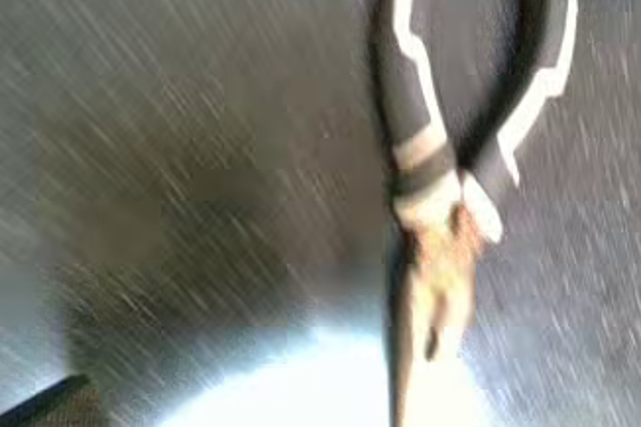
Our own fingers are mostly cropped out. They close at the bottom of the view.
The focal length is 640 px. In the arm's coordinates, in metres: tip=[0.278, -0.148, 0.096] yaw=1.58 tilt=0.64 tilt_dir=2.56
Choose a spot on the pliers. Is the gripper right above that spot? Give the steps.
Pliers: pixel (443, 197)
Spot straight below the gripper: (302, 321)
Error right in the image ≈ 0.035 m
Error up in the image ≈ 0.035 m
Image right, in the arm's axes = (cos(yaw), sin(yaw)) = (cos(1.58), sin(1.58)) = (-0.009, 1.000)
Image up, in the arm's axes = (-sin(yaw), cos(yaw)) = (-1.000, -0.009)
Move = error right × image right + error up × image up = 0.035 × (-0.009, 1.000) + 0.035 × (-1.000, -0.009) = (-0.035, 0.035) m
New position = tip + move = (0.278, -0.148) + (-0.035, 0.035) = (0.243, -0.113) m
Distance to move = √((-0.035)² + 0.035²) = 0.049 m
Lined up (within 0.02 m)? 0.049 ≥ 0.02, so no
